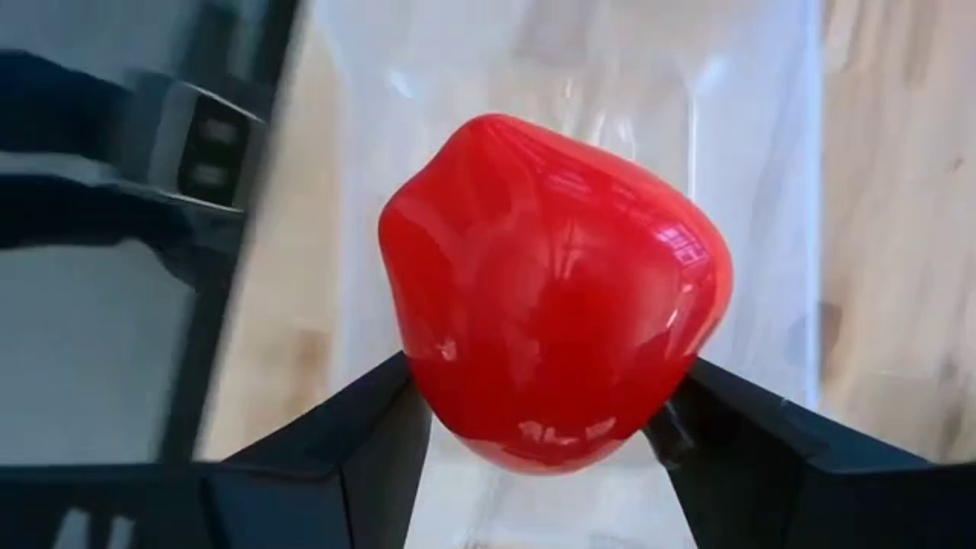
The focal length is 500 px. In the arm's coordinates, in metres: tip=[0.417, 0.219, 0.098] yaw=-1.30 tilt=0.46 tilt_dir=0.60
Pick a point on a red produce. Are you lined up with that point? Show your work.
Red produce: pixel (557, 290)
Where the gripper would land: (545, 362)
Offset right in the image ≈ 0.004 m
Offset up in the image ≈ 0.013 m
Image right, in the arm's axes = (cos(yaw), sin(yaw)) = (cos(-1.30), sin(-1.30)) = (0.267, -0.964)
Image up, in the arm's axes = (-sin(yaw), cos(yaw)) = (0.964, 0.267)
Move = offset right * image right + offset up * image up = 0.004 * (0.267, -0.964) + 0.013 * (0.964, 0.267) = (0.014, 0.000) m
Target = tip + move = (0.417, 0.219) + (0.014, 0.000) = (0.431, 0.219) m
Distance to move = sqrt(0.014^2 + 0.000^2) = 0.014 m
Lined up (within 0.02 m)? 0.014 < 0.02, so yes
